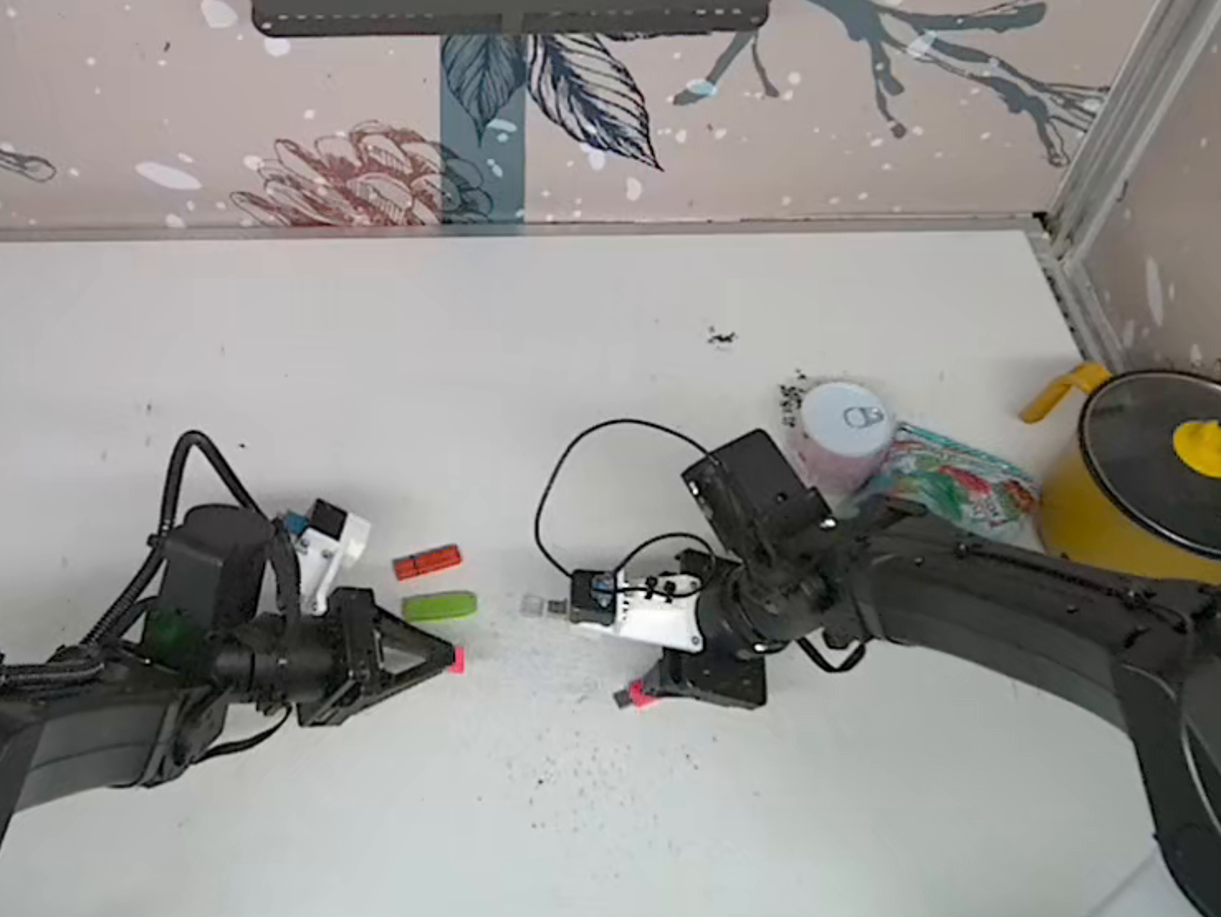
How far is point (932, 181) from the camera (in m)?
1.229
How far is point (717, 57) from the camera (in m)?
1.139
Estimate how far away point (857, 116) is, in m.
1.182
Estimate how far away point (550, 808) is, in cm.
86.5
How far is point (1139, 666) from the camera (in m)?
0.483
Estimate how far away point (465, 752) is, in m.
0.892
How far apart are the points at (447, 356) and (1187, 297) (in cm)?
67.6
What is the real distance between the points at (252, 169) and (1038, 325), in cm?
79.4
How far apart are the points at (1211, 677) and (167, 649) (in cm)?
53.4
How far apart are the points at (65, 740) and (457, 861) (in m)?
0.385
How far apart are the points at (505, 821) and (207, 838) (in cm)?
21.3
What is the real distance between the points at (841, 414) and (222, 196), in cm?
64.9
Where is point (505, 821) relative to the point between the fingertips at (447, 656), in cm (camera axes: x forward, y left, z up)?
0.4, -4.2, -12.0
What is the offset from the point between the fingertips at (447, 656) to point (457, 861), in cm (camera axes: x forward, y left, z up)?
-1.1, -0.7, -14.2
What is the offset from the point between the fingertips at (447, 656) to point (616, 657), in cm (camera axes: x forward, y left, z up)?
7.8, -13.2, -2.2
